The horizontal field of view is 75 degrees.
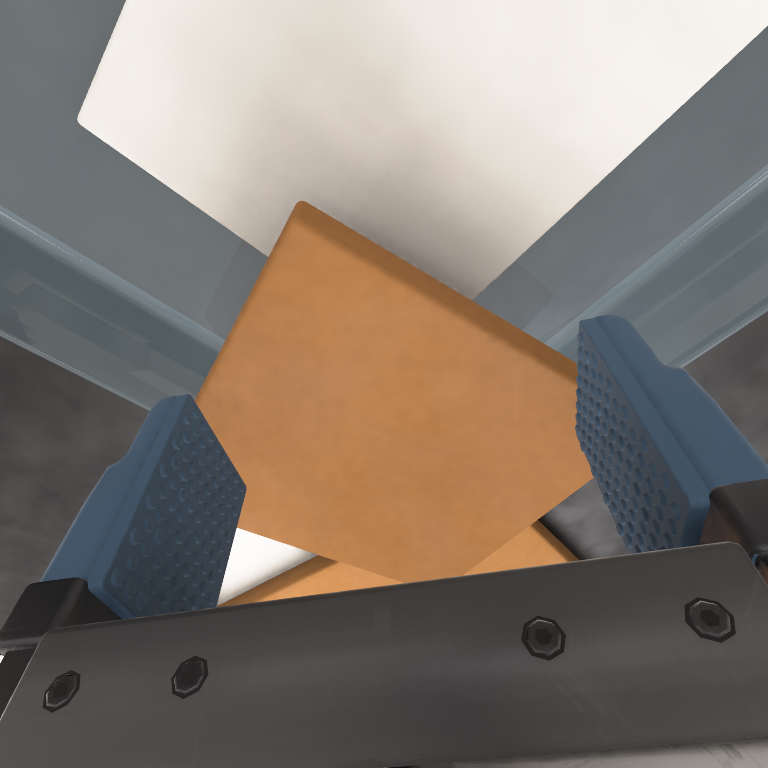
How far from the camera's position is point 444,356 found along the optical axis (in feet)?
0.497

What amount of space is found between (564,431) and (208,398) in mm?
120

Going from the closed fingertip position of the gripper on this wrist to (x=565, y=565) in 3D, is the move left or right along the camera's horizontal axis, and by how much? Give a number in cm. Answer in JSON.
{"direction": "right", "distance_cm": 2.1}

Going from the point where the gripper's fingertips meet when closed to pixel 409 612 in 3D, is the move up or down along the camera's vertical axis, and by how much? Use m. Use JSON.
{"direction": "down", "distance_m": 0.021}

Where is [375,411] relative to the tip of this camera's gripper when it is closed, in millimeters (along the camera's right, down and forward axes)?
(-5, 1, 34)

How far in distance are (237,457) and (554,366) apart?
113mm

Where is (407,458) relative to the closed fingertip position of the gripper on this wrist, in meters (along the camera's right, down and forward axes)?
(0.007, 0.019, 0.048)

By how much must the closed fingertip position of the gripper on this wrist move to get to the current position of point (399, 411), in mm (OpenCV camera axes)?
(3, 1, 34)

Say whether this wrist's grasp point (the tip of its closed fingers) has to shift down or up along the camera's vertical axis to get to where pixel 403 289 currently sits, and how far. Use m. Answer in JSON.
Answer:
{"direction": "up", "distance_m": 0.034}

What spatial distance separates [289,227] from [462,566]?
0.167 m

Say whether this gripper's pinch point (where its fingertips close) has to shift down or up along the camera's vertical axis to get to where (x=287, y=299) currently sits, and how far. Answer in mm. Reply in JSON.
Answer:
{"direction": "up", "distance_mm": 32}

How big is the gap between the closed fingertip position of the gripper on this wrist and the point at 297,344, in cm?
3.8

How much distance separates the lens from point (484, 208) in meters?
0.170

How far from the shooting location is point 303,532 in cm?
20.7

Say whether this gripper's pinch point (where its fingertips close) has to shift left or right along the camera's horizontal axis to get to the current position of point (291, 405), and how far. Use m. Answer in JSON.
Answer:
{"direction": "left", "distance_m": 0.032}

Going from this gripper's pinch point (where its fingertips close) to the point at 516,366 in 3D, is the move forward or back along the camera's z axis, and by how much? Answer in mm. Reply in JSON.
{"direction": "forward", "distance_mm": 23}

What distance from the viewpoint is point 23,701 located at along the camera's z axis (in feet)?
0.211

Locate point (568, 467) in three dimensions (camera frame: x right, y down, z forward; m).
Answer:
(0.068, 0.031, 0.183)

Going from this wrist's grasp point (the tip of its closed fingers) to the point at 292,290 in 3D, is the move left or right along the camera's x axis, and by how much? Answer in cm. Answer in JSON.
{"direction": "left", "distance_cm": 2.7}

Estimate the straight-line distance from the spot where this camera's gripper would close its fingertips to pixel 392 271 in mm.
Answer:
39
